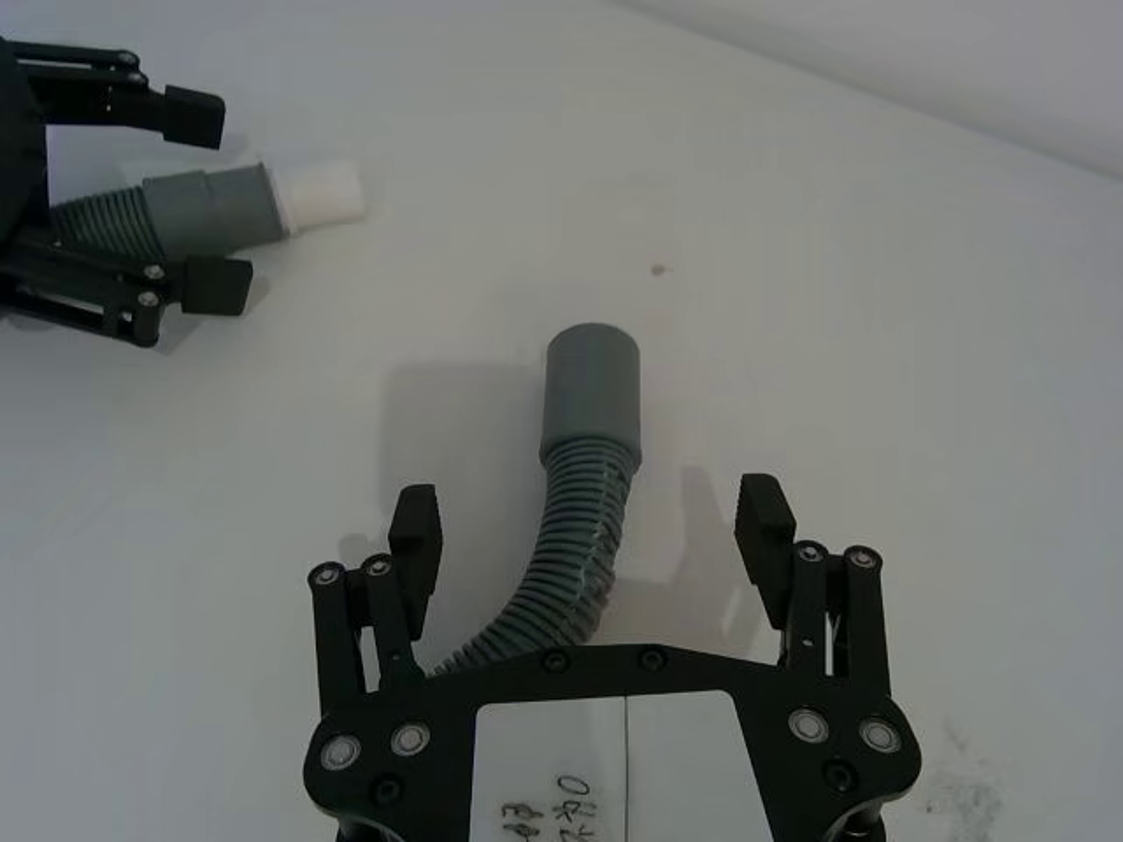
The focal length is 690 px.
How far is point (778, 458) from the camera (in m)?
0.208
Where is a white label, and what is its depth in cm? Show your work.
Location: (618, 751)
Opposite edges: (474, 766), (751, 766)
Apparent size = 751 - 474 = 277 px
Real size ~ 4.0 cm
Depth = focal length * real size / apparent size = 690 * 4.0 / 277 = 10.0 cm
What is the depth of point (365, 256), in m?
0.231
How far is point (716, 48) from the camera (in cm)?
32.0
